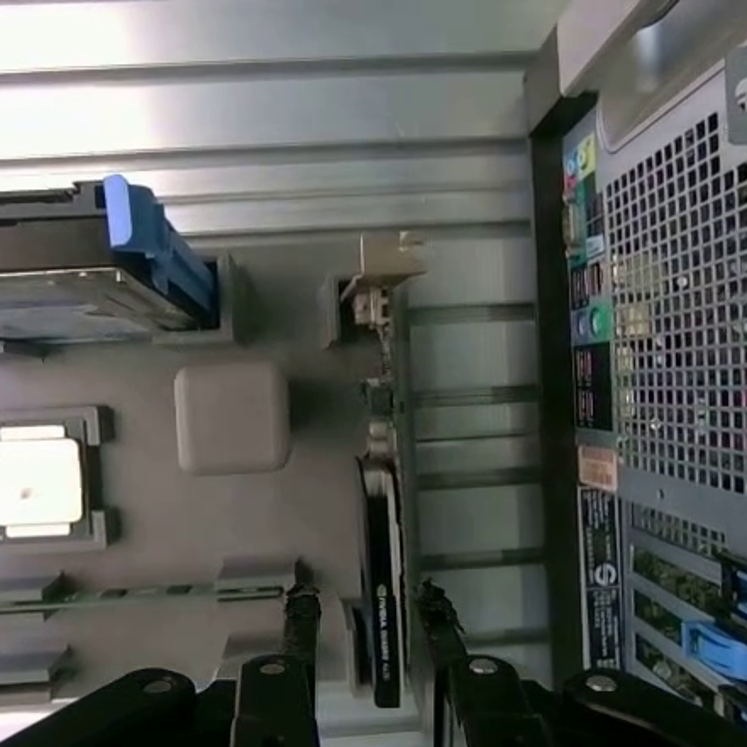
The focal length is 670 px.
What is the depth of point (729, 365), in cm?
19.0
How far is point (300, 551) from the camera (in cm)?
31.6
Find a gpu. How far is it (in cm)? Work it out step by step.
Pixel: (381, 576)
Edges: (377, 456), (387, 706)
Size in the image = √((387 − 377)² + (706 − 456)²) = 250 px
True size ≈ 9.3 cm
Distance = focal length × true size / size in the image = 670 × 9.3 / 250 = 24.9 cm
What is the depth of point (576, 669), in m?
0.31
